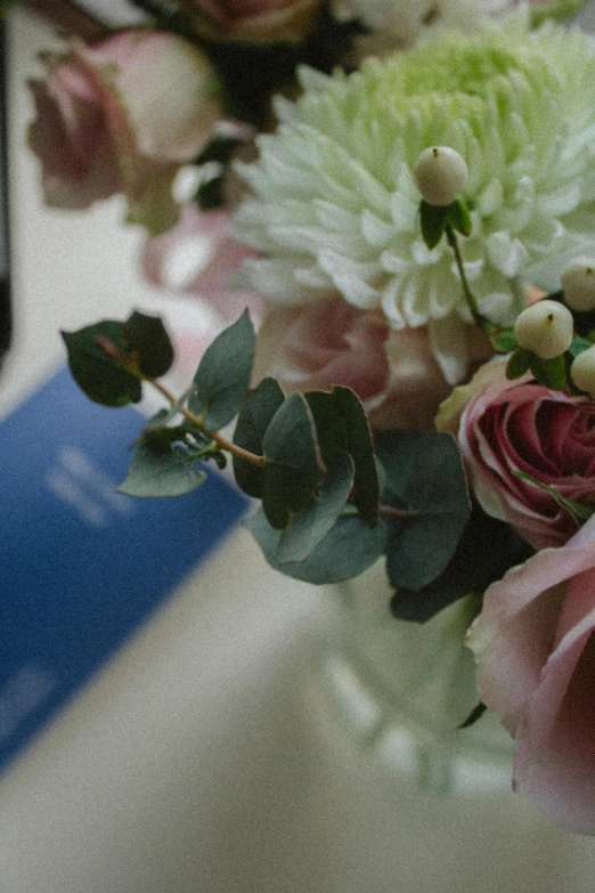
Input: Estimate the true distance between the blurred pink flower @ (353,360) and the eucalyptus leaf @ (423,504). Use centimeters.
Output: 5.3 cm
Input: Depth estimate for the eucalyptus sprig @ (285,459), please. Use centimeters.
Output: 28.9 cm
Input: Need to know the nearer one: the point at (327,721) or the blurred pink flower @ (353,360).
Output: the blurred pink flower @ (353,360)
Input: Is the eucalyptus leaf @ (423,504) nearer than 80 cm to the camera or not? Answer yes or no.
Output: yes
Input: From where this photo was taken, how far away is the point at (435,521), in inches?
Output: 12.8 in
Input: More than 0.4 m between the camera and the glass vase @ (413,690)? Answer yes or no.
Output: yes
